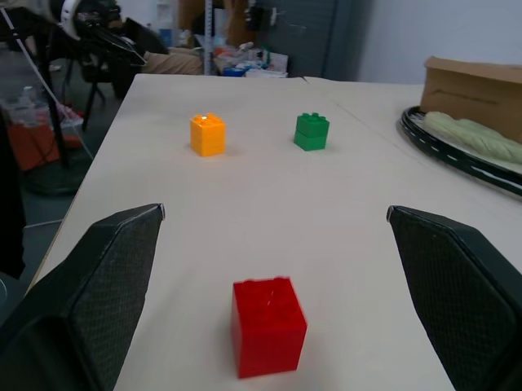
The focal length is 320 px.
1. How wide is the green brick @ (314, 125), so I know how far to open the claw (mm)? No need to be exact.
39 millimetres
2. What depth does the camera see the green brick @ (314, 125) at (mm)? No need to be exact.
387 millimetres
